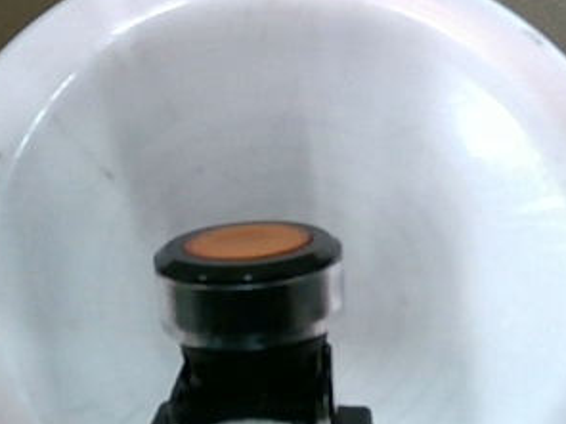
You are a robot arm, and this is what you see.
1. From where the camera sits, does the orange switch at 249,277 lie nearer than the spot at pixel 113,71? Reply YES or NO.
YES
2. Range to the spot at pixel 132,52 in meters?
Maybe 0.176m.
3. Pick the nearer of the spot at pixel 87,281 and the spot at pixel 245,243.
Pretty sure it's the spot at pixel 245,243.
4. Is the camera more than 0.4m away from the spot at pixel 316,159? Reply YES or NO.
NO
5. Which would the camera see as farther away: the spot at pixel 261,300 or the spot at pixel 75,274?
The more distant is the spot at pixel 75,274.
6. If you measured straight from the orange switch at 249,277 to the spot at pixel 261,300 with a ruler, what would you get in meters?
Roughly 0.004m.
